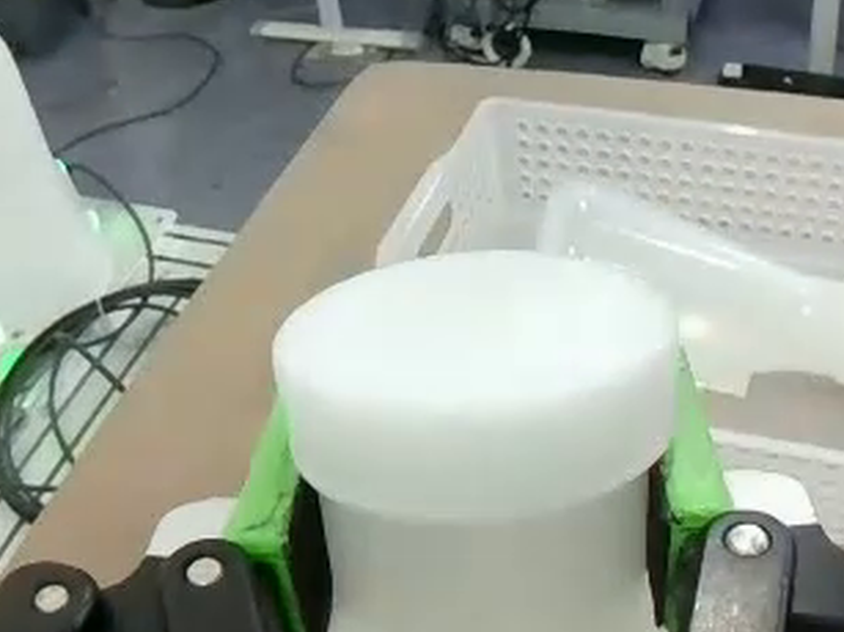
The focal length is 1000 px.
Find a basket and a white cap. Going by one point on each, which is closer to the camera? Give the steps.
Basket: at (729, 179), depth ≈ 54.0 cm
White cap: at (479, 386), depth ≈ 10.7 cm
Comparison: 10.7 < 54.0
Closer to the camera: white cap
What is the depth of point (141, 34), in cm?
259.7
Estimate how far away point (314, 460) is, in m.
0.114
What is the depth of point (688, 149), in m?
0.538
